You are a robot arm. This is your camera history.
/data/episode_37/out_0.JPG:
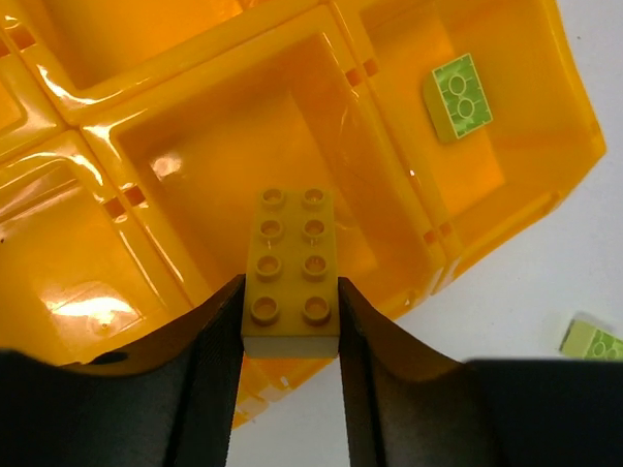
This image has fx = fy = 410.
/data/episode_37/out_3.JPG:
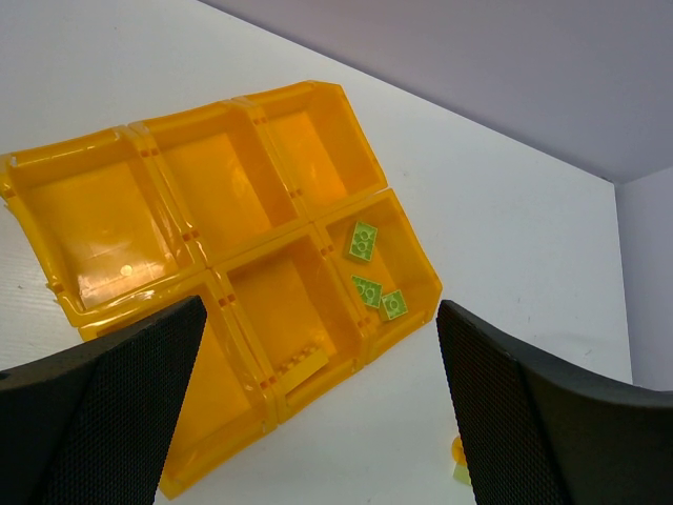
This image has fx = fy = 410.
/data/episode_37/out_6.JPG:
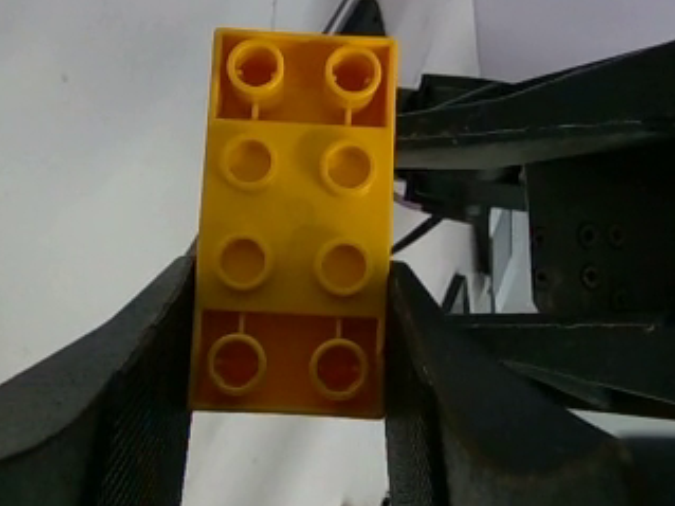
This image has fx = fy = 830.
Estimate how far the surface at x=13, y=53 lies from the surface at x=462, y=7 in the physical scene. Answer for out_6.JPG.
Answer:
Approximately 21.8 inches.
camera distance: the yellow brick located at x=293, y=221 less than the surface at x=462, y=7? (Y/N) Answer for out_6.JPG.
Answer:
Y
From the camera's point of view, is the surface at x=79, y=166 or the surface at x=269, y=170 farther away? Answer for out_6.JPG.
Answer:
It would be the surface at x=79, y=166.
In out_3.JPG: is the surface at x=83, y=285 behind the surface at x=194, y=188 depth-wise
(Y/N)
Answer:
N
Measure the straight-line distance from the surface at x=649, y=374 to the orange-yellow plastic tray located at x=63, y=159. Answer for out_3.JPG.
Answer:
Best guess: 38.5 inches.
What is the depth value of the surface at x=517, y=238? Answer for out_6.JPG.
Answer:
That's 44.5 inches.
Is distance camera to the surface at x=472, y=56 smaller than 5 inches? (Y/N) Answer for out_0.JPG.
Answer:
N
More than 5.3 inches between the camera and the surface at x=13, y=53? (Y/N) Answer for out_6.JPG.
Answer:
Y
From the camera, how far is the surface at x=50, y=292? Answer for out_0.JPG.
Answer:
It's roughly 9.0 inches from the lens.
